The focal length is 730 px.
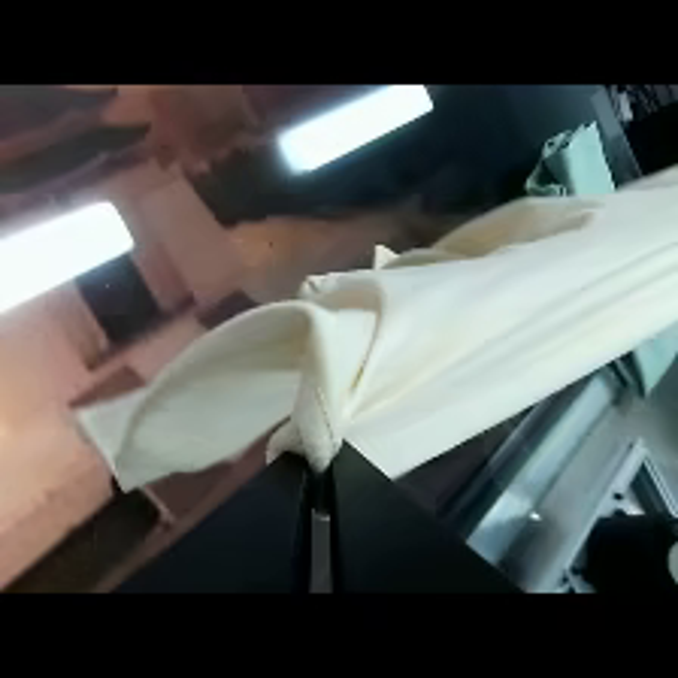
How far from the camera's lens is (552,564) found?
0.74m

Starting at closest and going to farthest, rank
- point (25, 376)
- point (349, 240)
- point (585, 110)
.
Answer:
point (25, 376)
point (349, 240)
point (585, 110)

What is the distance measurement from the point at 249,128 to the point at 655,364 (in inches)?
22.54

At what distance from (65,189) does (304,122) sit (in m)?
0.24

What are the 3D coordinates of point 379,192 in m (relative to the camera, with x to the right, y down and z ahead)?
(0.061, -0.151, 0.693)

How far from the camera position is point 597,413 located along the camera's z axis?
826 millimetres

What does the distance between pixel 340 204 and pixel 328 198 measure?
1.4 centimetres

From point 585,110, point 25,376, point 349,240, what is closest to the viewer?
point 25,376

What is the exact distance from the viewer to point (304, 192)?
25.04 inches

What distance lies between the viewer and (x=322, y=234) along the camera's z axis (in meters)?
0.64

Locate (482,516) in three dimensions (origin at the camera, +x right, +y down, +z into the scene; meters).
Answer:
(0.158, 0.157, 0.690)

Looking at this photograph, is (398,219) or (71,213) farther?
(398,219)

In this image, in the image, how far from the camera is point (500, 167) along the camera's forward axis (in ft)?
2.67

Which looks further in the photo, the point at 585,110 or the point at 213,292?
the point at 585,110

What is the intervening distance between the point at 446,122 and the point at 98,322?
17.92 inches

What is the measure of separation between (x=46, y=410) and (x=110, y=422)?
0.04 m

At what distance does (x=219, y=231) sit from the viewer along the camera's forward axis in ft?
1.89

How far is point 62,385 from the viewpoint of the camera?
481 mm

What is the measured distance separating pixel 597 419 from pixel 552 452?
0.330 ft

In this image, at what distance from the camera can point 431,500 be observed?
66.0 centimetres

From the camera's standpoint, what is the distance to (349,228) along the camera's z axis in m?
0.66

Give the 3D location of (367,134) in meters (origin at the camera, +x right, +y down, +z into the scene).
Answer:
(0.050, -0.208, 0.699)

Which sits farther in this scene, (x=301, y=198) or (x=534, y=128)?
(x=534, y=128)
